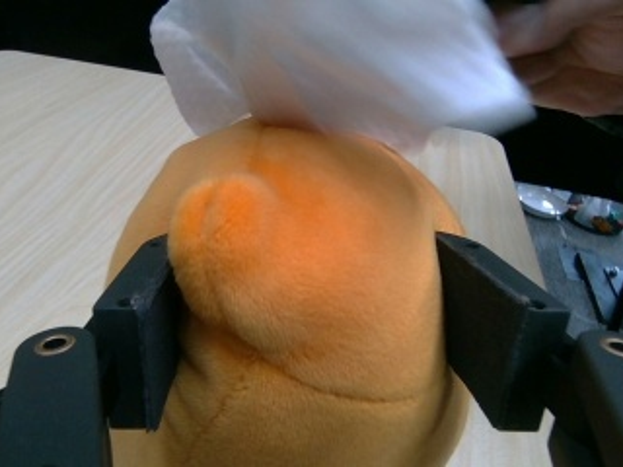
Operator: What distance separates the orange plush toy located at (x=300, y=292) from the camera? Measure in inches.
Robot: It's roughly 2.9 in from the lens.
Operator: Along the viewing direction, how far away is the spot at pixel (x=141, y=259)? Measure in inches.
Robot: Depth: 3.2 in.
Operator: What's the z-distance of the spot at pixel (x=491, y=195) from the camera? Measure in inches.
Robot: I'd say 13.9 in.
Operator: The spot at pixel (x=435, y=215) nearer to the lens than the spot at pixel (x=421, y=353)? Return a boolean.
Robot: False
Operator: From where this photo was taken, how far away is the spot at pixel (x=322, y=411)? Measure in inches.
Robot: Roughly 2.9 in.
